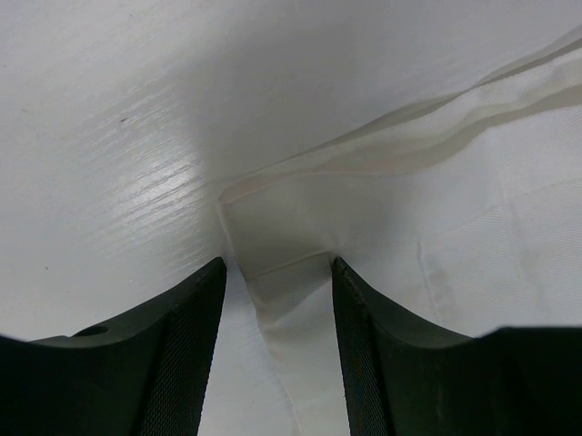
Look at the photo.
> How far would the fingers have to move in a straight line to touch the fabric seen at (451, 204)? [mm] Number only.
76
